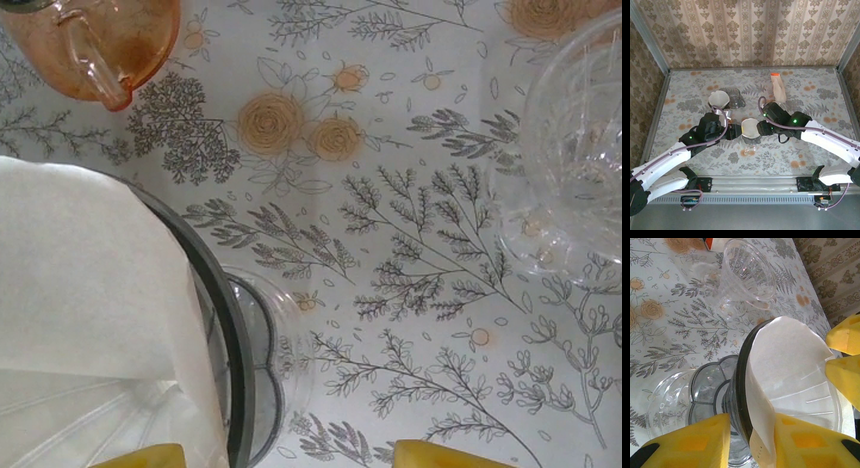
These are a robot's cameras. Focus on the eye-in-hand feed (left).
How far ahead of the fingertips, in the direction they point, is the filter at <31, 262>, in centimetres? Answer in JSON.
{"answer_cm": 4.1}
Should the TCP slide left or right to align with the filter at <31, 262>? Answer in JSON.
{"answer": "left"}
